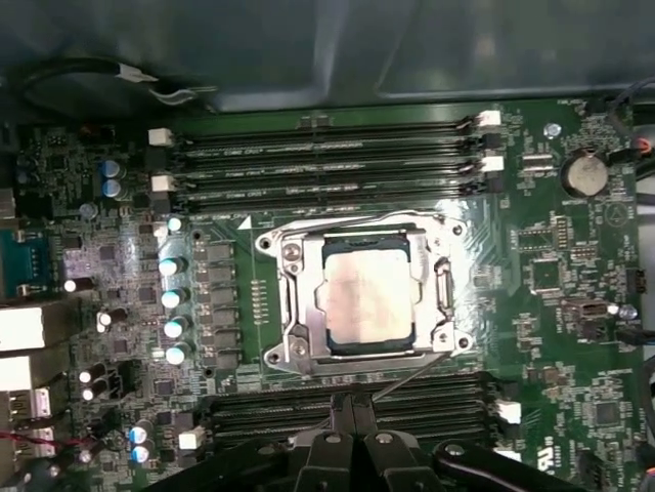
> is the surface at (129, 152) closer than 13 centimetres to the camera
nope
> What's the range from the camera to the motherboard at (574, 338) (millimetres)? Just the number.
208
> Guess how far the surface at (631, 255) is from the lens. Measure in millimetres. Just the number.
209
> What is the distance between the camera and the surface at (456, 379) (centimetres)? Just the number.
20.1
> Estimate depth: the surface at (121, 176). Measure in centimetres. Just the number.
19.0
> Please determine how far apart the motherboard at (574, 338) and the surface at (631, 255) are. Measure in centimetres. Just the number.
5.3
